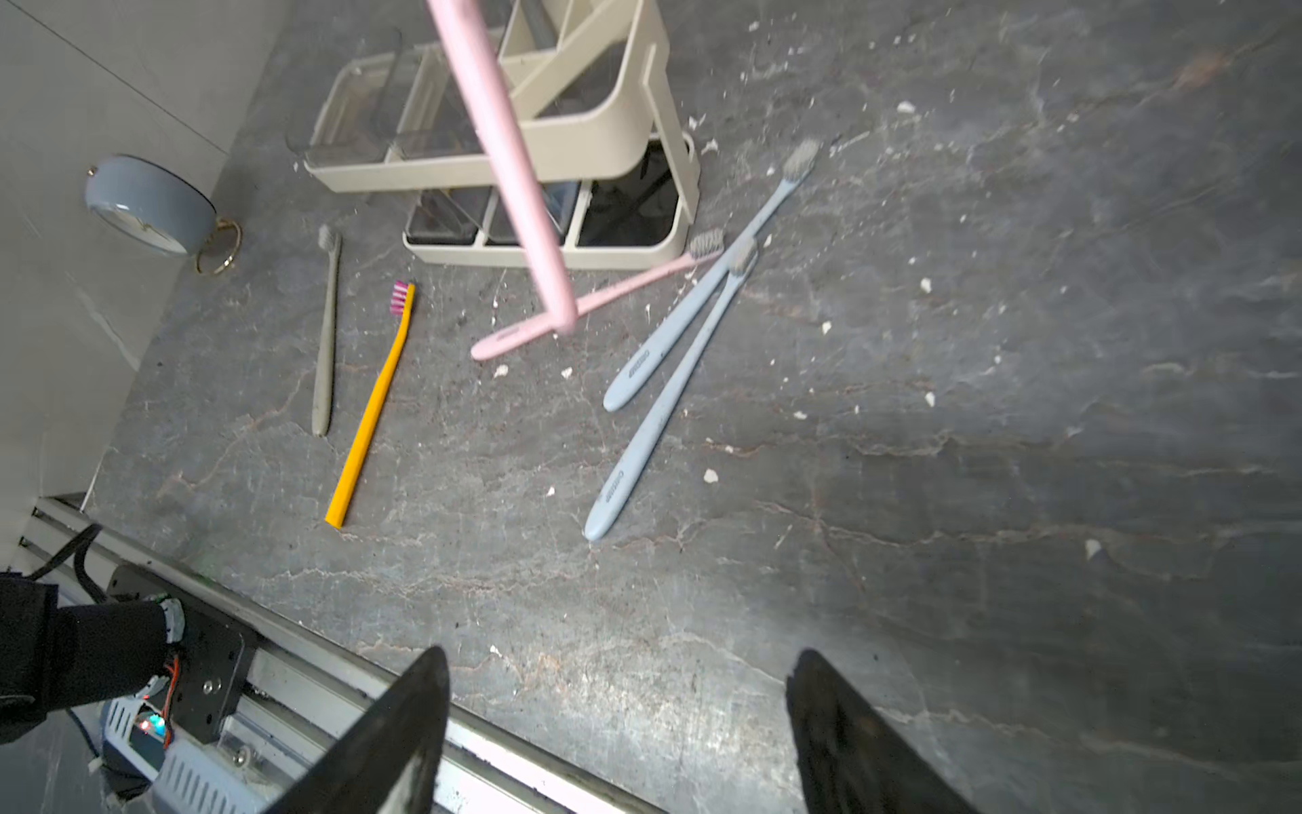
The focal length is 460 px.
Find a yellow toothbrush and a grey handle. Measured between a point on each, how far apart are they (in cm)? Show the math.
Yellow toothbrush: at (404, 289), depth ≈ 34.9 cm
Grey handle: at (323, 394), depth ≈ 36.3 cm
Offset in the image plane ≈ 10.3 cm
Depth offset = 36.3 − 34.9 = 1.4 cm
Distance = √(offset in the image plane² + depth offset²) = √(10.3² + 1.4²) = 10.4 cm
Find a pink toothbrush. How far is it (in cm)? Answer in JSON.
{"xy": [517, 334], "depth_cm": 30.9}
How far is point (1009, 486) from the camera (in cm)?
20.1
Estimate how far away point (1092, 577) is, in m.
0.18
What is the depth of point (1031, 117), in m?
0.24
